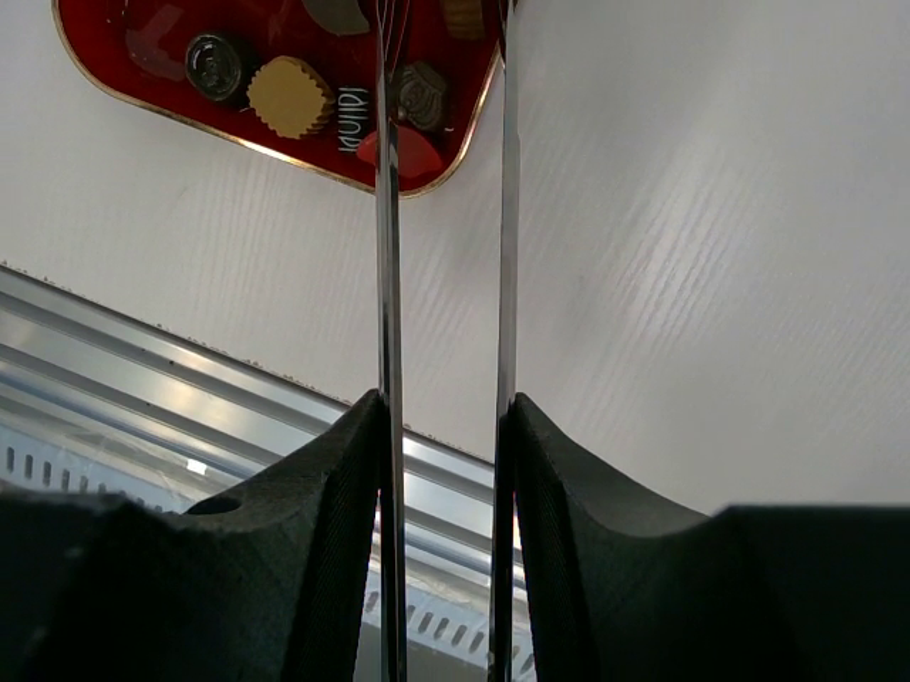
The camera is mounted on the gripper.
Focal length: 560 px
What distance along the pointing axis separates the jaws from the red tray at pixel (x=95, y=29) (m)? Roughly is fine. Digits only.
0.15
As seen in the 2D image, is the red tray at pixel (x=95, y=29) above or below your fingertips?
above
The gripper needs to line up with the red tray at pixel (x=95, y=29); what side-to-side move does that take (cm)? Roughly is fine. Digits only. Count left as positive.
14
